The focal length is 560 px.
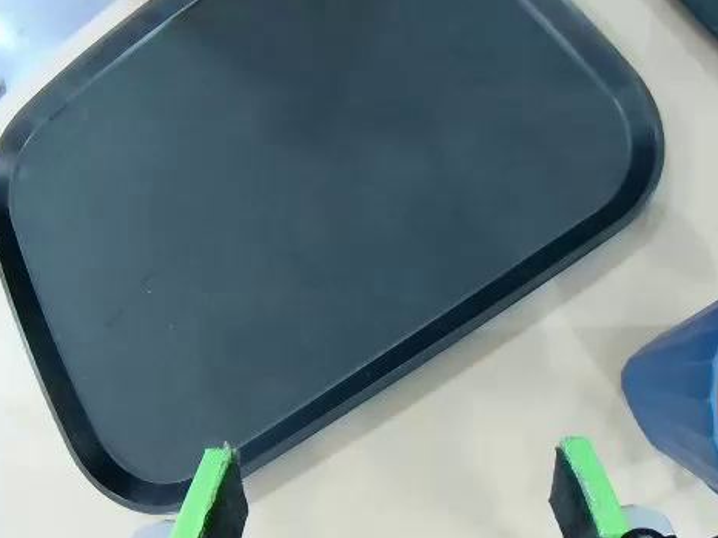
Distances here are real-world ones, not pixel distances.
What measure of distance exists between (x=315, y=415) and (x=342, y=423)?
1.7cm

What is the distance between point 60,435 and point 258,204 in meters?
0.17

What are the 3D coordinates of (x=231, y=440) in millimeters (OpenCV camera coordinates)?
(-62, 81, 254)

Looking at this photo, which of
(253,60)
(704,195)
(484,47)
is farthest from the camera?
(253,60)

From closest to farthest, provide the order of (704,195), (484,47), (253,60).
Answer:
(704,195) → (484,47) → (253,60)

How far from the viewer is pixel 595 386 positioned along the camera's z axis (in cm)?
23.3

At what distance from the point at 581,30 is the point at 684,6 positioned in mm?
78

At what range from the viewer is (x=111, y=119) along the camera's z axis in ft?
0.99

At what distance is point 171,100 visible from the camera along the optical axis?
0.29 meters

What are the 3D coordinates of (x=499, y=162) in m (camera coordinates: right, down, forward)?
(0.066, -0.051, 0.255)

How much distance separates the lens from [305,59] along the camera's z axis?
284 mm

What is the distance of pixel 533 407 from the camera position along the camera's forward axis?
236mm

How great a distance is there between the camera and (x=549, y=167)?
0.822ft

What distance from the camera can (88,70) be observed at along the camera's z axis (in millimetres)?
309

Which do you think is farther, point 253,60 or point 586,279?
point 253,60

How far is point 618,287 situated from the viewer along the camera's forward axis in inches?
9.41

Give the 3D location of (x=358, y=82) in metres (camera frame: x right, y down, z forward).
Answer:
(-0.001, -0.096, 0.276)

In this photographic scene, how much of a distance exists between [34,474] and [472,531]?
250mm

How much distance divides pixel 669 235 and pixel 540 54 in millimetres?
111

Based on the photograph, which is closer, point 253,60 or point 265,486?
point 265,486

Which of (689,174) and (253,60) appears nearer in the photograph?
(689,174)

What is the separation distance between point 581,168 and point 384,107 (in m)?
0.10

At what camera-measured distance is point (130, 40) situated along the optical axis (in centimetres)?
30.9
